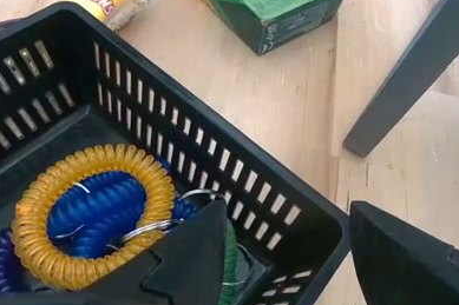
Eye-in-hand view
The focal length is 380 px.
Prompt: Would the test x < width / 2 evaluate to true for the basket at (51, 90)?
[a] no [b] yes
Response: b

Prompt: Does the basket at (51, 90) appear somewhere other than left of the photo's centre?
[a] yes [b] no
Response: b

